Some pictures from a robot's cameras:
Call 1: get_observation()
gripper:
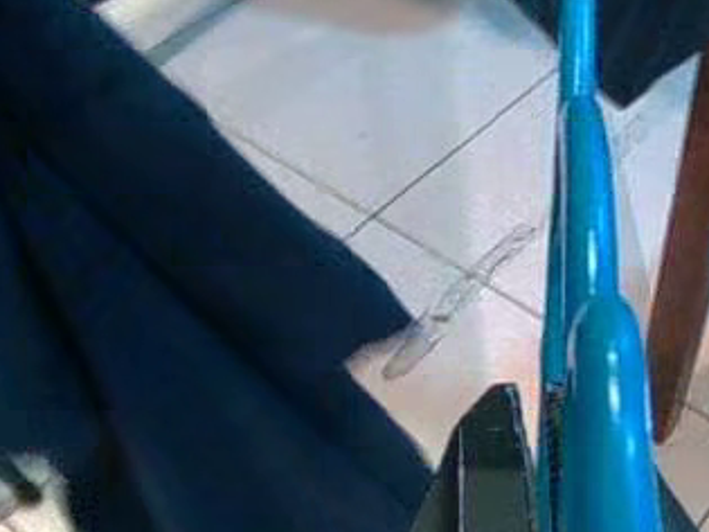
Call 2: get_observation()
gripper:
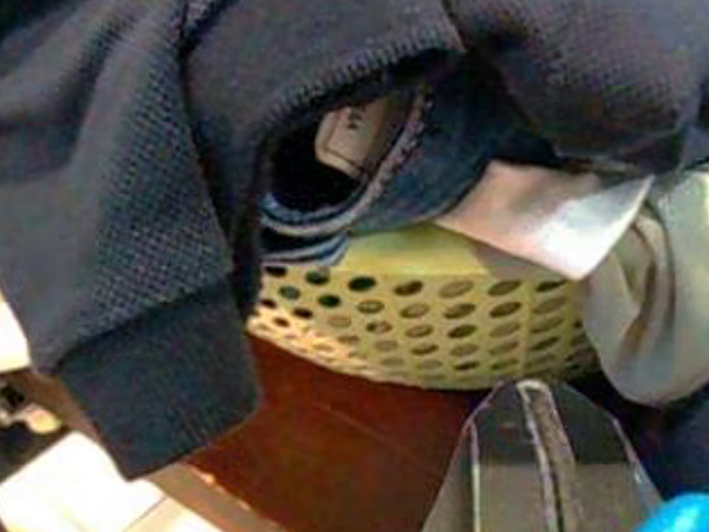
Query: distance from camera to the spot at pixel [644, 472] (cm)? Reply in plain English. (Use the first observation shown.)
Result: Maybe 6.6 cm.
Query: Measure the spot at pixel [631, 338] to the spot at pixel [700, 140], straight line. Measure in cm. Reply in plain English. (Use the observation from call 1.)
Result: I'd say 60.5 cm.
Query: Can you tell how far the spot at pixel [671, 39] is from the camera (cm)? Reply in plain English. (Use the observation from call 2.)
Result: Maybe 12.1 cm.
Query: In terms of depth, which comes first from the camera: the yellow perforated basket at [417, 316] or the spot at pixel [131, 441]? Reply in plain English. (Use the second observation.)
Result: Pretty sure it's the spot at pixel [131, 441].
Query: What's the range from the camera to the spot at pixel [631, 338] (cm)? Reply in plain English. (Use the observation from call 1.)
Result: The spot at pixel [631, 338] sits about 7.2 cm away.
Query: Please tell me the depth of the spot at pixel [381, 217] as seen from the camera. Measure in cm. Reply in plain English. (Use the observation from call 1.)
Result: Close to 123.1 cm.
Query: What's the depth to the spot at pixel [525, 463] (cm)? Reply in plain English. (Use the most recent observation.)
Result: About 8.0 cm.
